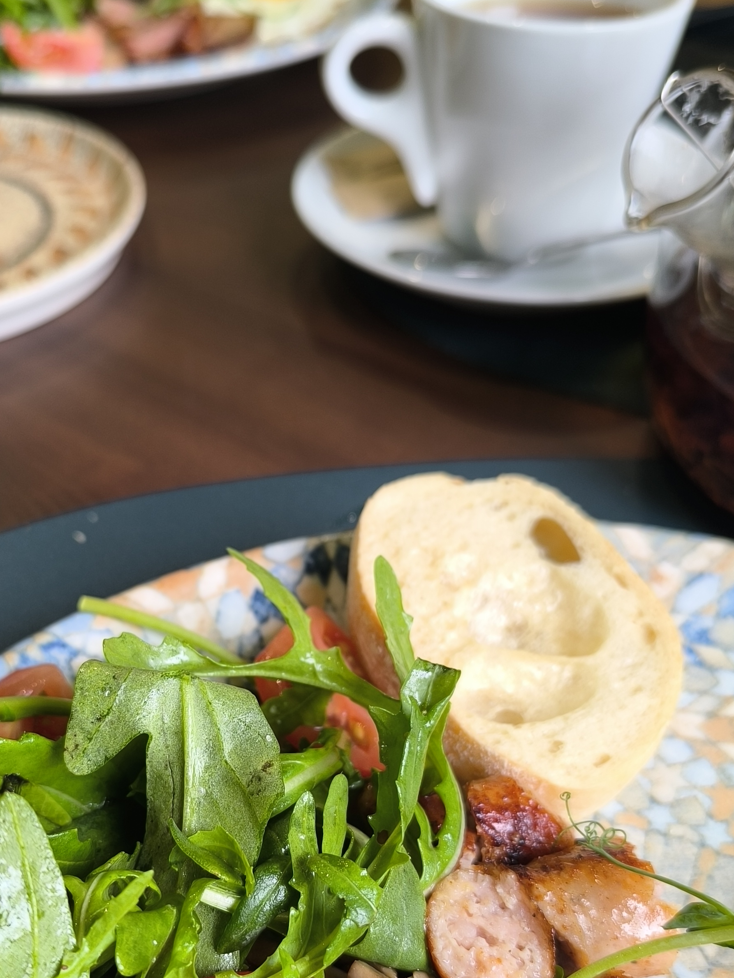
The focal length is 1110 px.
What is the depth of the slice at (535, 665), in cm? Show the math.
Edges: (543, 484), (546, 807)
Physical size ≈ 6.4 cm
Size in the image = √((546 - 543)² + (807 - 484)²) = 323 px
Distance from the camera = focal length × physical size / size in the image = 1110 × 6.4 / 323 = 22.0 cm
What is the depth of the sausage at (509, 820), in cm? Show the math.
Edges: (474, 828), (562, 828)
Physical size ≈ 1.5 cm
Size in the image = 562 - 474 = 88 px
Distance from the camera = focal length × physical size / size in the image = 1110 × 1.5 / 88 = 18.9 cm
